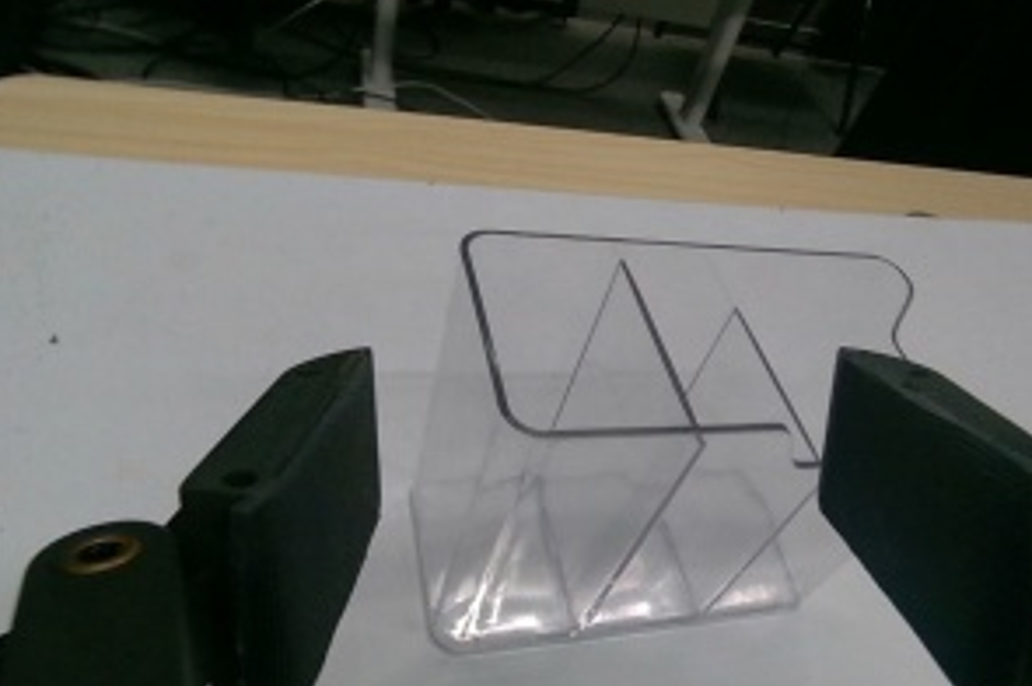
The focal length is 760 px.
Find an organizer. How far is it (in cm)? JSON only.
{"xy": [610, 495], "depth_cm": 16.7}
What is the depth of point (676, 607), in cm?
23.0
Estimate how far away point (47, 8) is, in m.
1.401
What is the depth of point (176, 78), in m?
1.411
